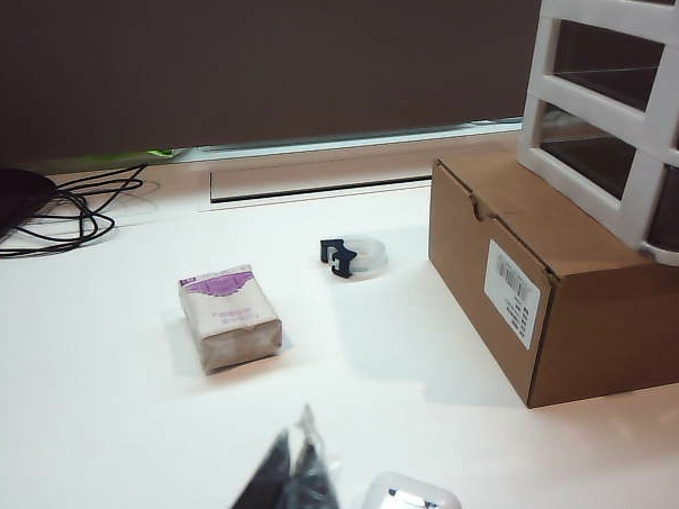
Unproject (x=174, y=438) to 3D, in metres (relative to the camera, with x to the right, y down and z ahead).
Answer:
(-0.092, 0.103, 0.289)

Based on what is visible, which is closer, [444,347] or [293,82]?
[444,347]

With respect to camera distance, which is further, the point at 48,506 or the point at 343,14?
the point at 343,14

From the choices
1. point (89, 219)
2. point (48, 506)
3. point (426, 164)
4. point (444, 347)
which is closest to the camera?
point (48, 506)

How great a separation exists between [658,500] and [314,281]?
265 mm

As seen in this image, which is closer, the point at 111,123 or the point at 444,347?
the point at 444,347

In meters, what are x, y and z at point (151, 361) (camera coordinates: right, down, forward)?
(-0.125, 0.071, 0.343)

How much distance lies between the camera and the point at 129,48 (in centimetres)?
56.4

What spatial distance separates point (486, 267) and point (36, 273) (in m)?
0.371

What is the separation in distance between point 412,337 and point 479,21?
0.446m

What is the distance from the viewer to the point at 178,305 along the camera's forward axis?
0.397m

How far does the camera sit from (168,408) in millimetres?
308

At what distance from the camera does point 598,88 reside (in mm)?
308

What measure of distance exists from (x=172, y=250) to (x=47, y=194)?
0.198 m

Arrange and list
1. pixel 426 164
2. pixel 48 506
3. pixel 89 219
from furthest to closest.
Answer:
1. pixel 426 164
2. pixel 89 219
3. pixel 48 506

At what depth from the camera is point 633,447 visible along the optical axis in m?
0.275

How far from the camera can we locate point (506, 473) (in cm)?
26.4

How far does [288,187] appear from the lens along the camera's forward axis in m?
0.585

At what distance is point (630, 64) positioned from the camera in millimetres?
286

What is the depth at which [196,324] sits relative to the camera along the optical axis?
0.331m

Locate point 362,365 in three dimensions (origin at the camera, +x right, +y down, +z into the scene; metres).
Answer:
(0.015, 0.073, 0.333)

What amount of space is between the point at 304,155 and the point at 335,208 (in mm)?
164

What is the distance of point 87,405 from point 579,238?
1.001 ft
